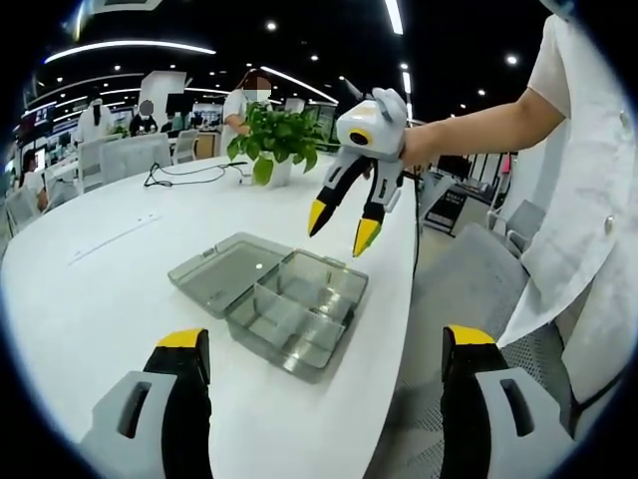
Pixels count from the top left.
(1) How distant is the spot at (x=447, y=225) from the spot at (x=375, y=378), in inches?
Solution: I'd say 116.3 in.
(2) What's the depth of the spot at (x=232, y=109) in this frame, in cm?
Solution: The camera is 110.3 cm from the spot at (x=232, y=109).
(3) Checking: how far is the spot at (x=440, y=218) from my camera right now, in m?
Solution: It's 2.622 m away.
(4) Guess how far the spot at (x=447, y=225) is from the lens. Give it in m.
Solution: The camera is 2.593 m from the spot at (x=447, y=225).
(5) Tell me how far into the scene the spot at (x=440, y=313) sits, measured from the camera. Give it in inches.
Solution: The spot at (x=440, y=313) sits about 10.1 in away.
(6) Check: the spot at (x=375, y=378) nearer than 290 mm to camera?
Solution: yes
